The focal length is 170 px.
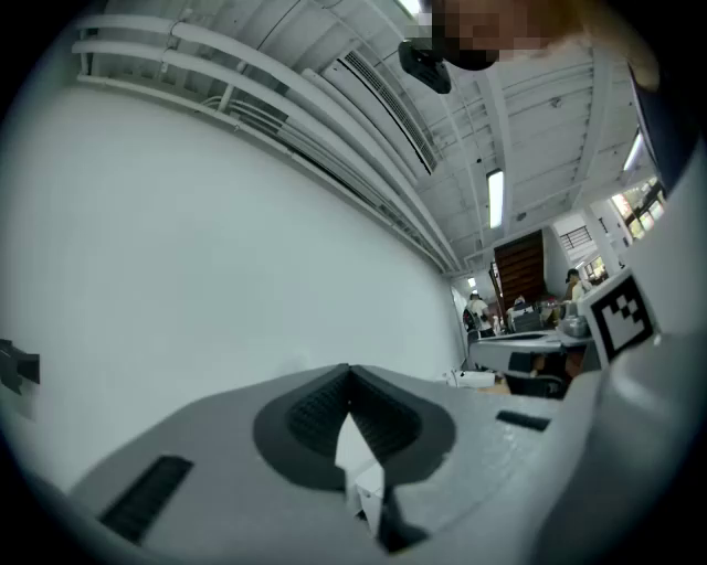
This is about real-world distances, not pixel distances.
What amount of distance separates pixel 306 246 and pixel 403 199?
1.300m

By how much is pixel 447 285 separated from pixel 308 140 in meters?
4.452

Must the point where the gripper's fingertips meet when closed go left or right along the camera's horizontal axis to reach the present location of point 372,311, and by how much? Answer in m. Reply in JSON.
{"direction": "right", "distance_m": 0.143}

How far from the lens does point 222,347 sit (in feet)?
1.611

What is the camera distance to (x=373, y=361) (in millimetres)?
1078

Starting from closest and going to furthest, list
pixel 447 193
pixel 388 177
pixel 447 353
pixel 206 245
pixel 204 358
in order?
pixel 204 358, pixel 206 245, pixel 388 177, pixel 447 193, pixel 447 353

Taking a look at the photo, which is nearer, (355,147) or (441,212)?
(355,147)

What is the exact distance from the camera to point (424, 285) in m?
2.520

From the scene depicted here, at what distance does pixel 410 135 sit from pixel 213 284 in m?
1.631

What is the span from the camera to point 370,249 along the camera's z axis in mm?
1529

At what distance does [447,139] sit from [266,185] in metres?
1.756

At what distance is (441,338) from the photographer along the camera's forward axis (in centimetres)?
241.6

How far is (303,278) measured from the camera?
0.869 metres

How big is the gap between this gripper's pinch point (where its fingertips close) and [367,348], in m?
1.041

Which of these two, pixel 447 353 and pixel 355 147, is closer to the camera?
pixel 355 147

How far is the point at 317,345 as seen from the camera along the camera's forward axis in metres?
0.799

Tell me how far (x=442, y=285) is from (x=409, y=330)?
2.546 meters

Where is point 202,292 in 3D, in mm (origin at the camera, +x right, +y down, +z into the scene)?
(-553, 36, 491)

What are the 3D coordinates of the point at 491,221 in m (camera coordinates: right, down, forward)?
(2.029, -0.916, 1.956)

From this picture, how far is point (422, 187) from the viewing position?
6.024 feet

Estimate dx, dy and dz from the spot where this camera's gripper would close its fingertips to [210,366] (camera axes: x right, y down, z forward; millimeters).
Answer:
(-501, 237, 326)

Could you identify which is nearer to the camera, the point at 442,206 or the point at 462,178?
the point at 462,178

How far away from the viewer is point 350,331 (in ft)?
3.298

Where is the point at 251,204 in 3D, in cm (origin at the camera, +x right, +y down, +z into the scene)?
(-53.0, -41.1, 74.4)

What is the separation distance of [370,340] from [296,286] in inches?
25.03

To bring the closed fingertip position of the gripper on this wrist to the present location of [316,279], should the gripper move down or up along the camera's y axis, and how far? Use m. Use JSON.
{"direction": "up", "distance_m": 0.074}

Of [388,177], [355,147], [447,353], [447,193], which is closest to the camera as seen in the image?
[355,147]
